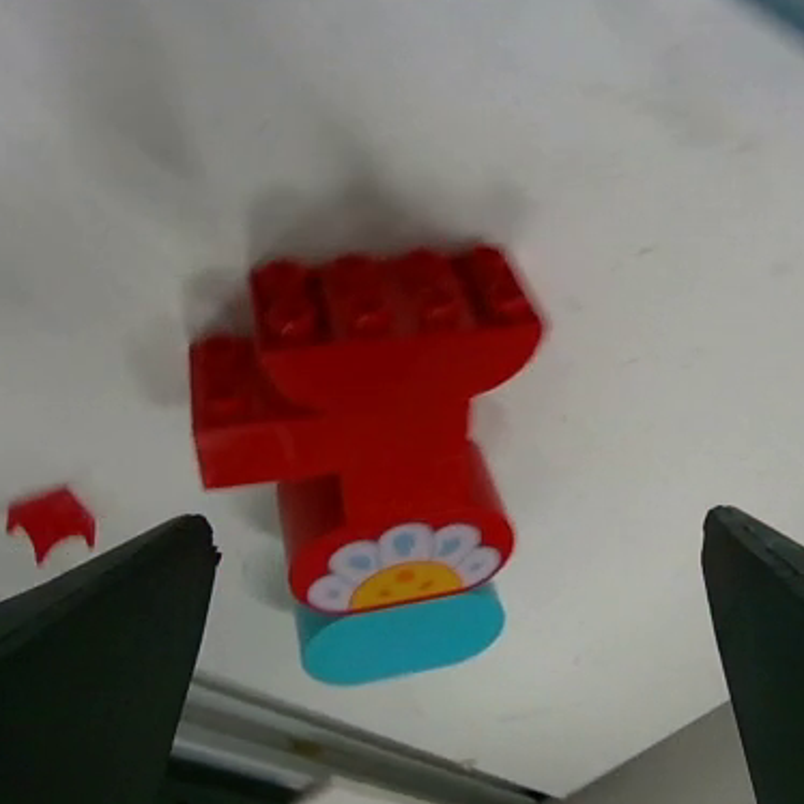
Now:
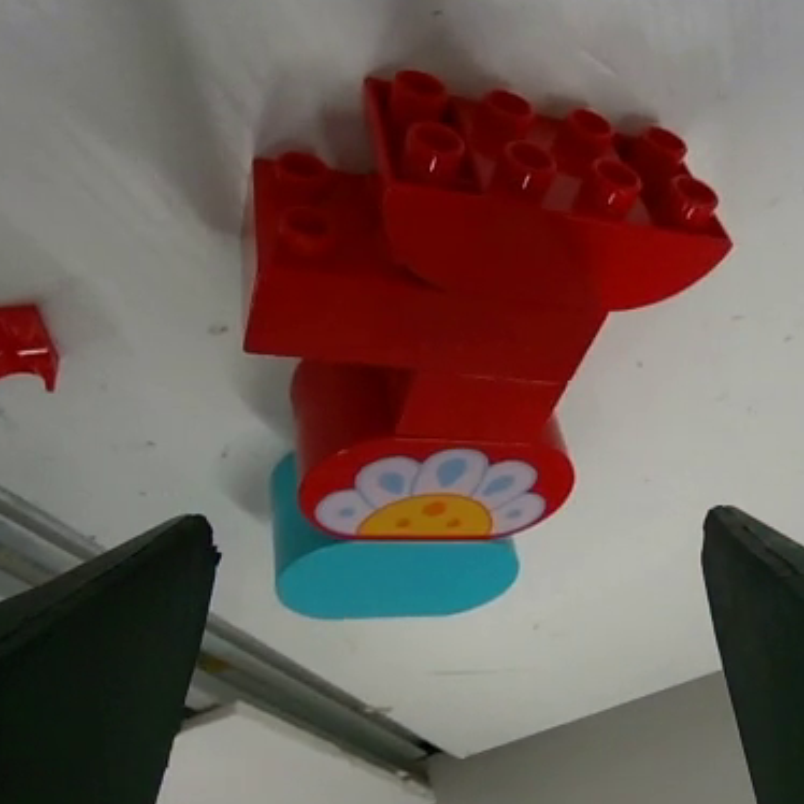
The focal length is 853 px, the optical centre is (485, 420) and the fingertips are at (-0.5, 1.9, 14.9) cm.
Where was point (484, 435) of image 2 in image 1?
[419, 509]
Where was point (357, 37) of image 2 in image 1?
[230, 251]
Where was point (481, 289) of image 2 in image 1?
[361, 405]
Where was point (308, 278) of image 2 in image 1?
[229, 429]
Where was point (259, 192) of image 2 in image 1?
[192, 374]
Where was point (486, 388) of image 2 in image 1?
[403, 473]
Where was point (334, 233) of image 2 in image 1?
[240, 393]
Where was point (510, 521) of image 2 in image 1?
[475, 573]
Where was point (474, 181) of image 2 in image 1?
[327, 331]
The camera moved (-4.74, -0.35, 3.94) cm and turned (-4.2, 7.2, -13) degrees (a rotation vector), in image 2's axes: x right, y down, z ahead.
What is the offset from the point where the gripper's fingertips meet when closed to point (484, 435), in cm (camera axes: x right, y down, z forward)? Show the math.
Match in image 1: (419, 509)
Lens distortion: small
Corrected for the turn = (419, 509) rotated by (4.2, -7.2, 13) degrees = (299, 418)
Shift in x = 299 - 484 = -185 px
Pixels from centre = 299 - 485 = -186 px
Depth = (focal length * move right - pixels from centre * move ahead) / shift = (853 * (-4.74) - (-186) * 3.94) / (-185) = (-4043.22 - (-732.84)) / (-185) = -3310.38 / (-185) = 17.9 cm
Right of the camera = (x - centre x) * depth / focal length = (484 - 485) * 17.9 / 853 = 0.0 cm
Down from the camera = (y - centre y) * depth / focal length = (435 - 420) * 17.9 / 853 = 0.3 cm
Offset = (right, down, depth) - fingertips = (0.0, 0.3, 17.9) - (-0.5, 1.9, 14.9) = (0.5, -1.6, 3.0) cm
If I closed now, would that point be between the fingertips? no
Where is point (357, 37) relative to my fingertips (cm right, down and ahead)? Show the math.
Match in image 1: (230, 251)
Lens distortion: small
Corrected for the turn = (230, 251) rotated by (4.2, -7.2, 13) degrees = (158, 107)
Shift in x = 158 - 357 = -199 px
Pixels from centre = 158 - 485 = -327 px
Depth = (focal length * move right - pixels from centre * move ahead) / shift = (853 * (-4.74) - (-327) * 3.94) / (-199) = (-4043.22 - (-1288.38)) / (-199) = -2754.84 / (-199) = 13.8 cm
Right of the camera = (x - centre x) * depth / focal length = (357 - 485) * 13.8 / 853 = -2.1 cm
Down from the camera = (y - centre y) * depth / focal length = (37 - 420) * 13.8 / 853 = -6.2 cm
Offset = (right, down, depth) - fingertips = (-2.1, -6.2, 13.8) - (-0.5, 1.9, 14.9) = (-1.6, -8.1, -1.1) cm
If I closed now, would that point be between the fingertips? no
